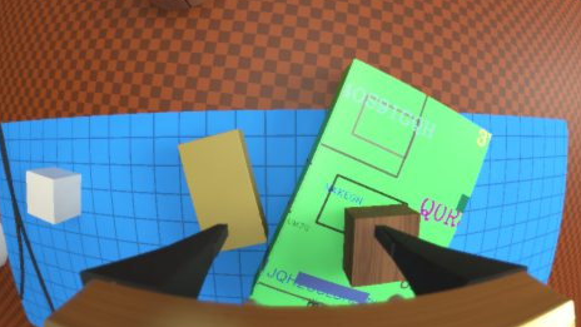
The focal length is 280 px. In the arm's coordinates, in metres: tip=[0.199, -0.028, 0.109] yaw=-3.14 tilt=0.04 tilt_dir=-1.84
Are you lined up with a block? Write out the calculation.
Block: pixel (366, 249)
Spot straight below the gripper: (298, 213)
Offset right in the picture ~ 0.039 m
Offset up in the picture ~ -0.015 m
Picture right, in the arm's axes = (cos(yaw), sin(yaw)) = (cos(-3.14), sin(-3.14)) = (-1.000, -0.002)
Picture up, in the arm's axes = (-sin(yaw), cos(yaw)) = (0.002, -1.000)
Move = offset right * picture right + offset up * picture up = 0.039 * (-1.000, -0.002) + (-0.015) * (0.002, -1.000) = (-0.039, 0.015) m
New position = tip + move = (0.199, -0.028) + (-0.039, 0.015) = (0.160, -0.013) m
Distance to move = sqrt((-0.039)**2 + 0.015**2) = 0.042 m
Lined up (within 0.02 m)? 0.042 >= 0.02, so no
